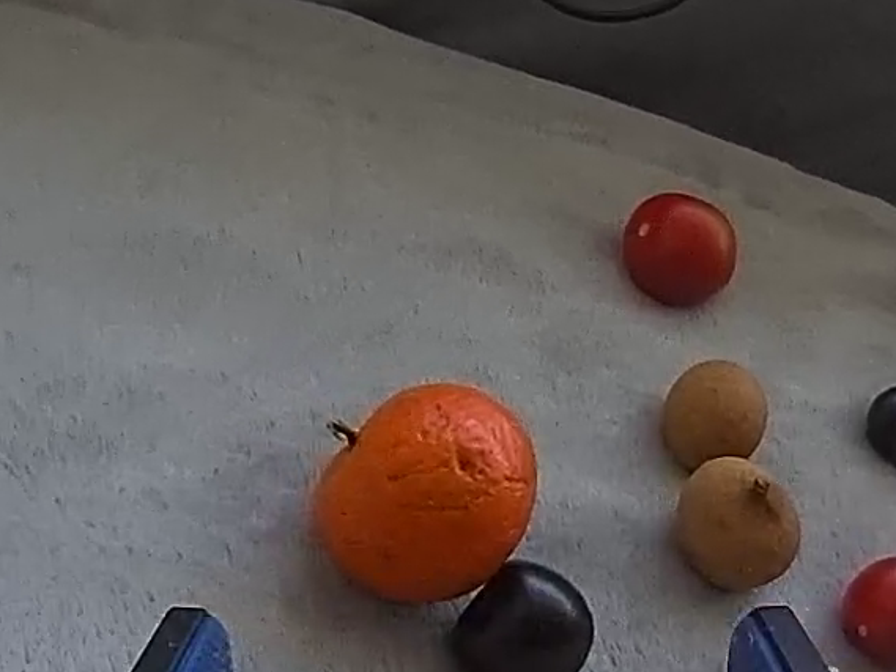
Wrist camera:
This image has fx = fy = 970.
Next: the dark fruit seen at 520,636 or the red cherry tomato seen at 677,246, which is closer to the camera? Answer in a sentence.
Between the dark fruit seen at 520,636 and the red cherry tomato seen at 677,246, the one closer to the camera is the dark fruit.

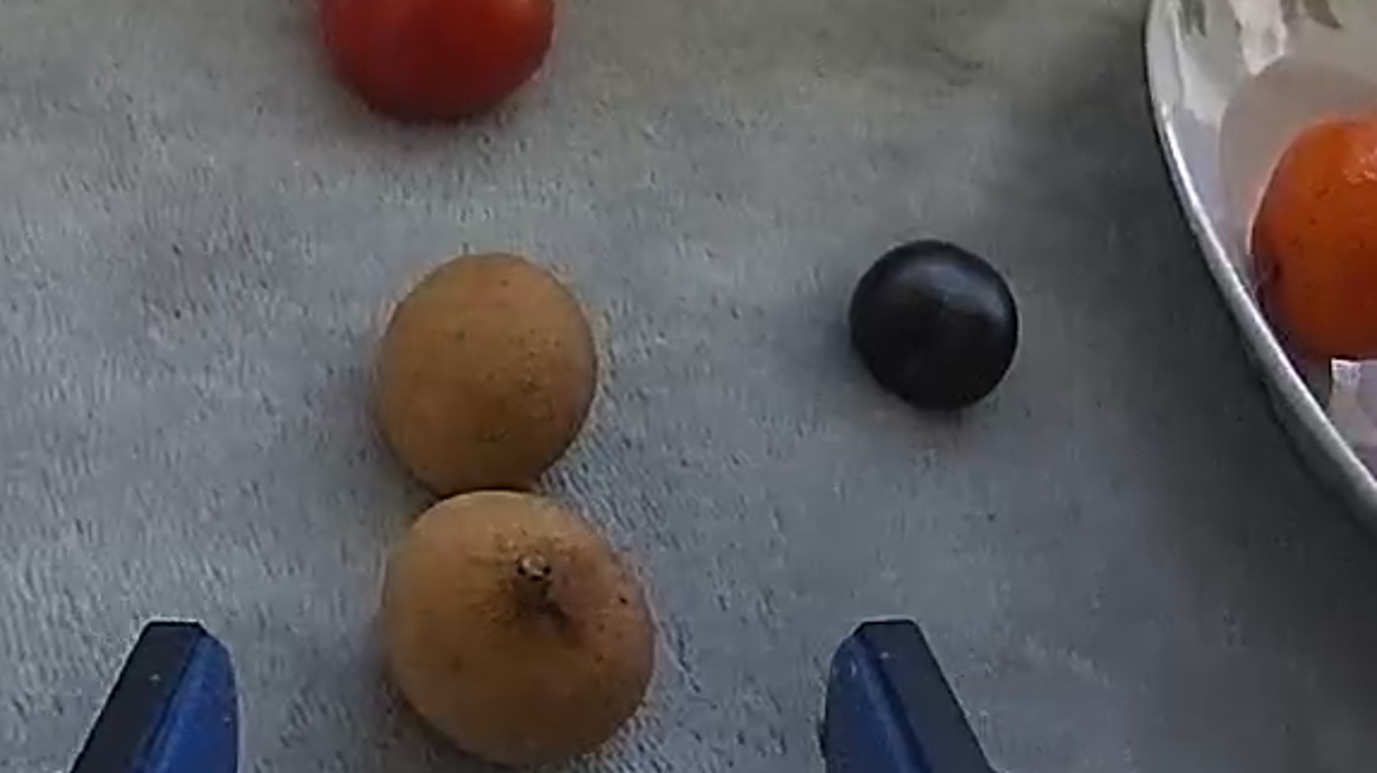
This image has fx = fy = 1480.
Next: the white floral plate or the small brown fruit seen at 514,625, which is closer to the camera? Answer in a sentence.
Between the white floral plate and the small brown fruit seen at 514,625, the one closer to the camera is the small brown fruit.

